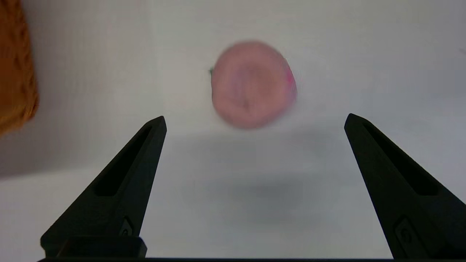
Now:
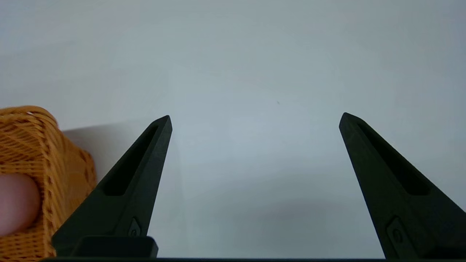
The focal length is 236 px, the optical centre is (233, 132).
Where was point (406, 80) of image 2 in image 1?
out of view
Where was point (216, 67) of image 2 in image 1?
out of view
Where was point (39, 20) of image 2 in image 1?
out of view
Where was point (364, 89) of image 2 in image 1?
out of view
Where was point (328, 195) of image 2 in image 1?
[323, 34]
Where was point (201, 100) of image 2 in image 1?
out of view
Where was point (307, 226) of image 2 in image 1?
[296, 70]
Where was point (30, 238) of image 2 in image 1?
out of view
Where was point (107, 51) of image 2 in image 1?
out of view
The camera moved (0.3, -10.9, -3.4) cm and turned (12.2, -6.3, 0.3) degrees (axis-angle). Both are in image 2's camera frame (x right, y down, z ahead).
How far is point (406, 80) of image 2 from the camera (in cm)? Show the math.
In image 1: out of view, so can't triangulate
Depth ~ 25.6 cm
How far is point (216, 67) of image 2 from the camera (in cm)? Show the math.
In image 1: out of view, so can't triangulate
Depth ~ 28.7 cm
